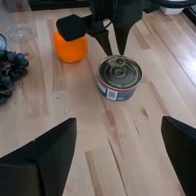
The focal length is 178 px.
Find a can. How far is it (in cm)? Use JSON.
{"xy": [119, 78], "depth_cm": 31.7}
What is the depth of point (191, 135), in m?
0.078
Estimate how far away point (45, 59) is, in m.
0.388
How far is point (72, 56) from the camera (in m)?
0.368
